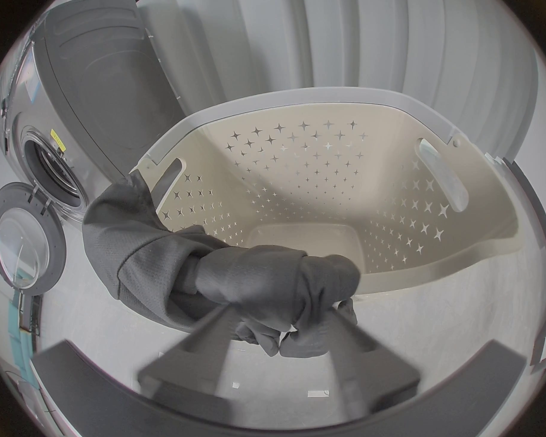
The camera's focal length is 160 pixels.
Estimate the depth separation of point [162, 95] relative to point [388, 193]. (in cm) 9.3
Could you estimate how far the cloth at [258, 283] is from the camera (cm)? 7.8
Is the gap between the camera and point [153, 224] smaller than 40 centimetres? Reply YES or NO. YES
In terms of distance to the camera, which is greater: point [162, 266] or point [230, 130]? point [230, 130]
